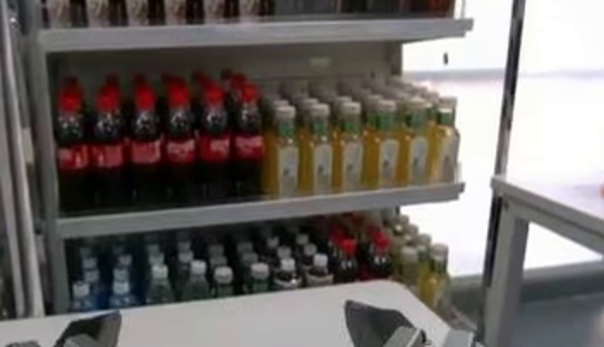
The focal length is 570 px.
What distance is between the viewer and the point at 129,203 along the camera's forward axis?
3.692 ft

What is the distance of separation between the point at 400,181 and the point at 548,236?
129.9 centimetres

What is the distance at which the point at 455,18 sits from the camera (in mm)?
1269

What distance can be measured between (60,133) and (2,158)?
0.514 feet

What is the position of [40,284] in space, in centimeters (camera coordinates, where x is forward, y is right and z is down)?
(97.5, -47.8, 20.2)

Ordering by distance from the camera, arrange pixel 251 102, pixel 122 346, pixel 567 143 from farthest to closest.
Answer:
1. pixel 567 143
2. pixel 251 102
3. pixel 122 346

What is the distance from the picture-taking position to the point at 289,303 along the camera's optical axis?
632mm

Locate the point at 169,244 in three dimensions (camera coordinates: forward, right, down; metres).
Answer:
(1.318, -0.318, 0.169)

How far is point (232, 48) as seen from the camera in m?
1.449

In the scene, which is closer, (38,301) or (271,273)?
(38,301)

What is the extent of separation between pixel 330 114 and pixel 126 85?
1.683ft

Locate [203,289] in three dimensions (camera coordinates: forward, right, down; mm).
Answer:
(1174, -210, 244)

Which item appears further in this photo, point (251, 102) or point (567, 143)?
point (567, 143)

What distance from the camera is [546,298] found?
238.8cm

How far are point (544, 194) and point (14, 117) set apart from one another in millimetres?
924

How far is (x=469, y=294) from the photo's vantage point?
2.115 metres

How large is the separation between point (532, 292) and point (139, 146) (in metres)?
1.840

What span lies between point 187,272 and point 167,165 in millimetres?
238

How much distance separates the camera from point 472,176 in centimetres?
203.2

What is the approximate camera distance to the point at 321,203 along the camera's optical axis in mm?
1217

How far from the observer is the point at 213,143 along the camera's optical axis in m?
1.138

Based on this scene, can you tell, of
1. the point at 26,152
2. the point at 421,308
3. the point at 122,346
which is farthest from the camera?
the point at 26,152

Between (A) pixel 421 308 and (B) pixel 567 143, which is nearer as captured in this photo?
(A) pixel 421 308
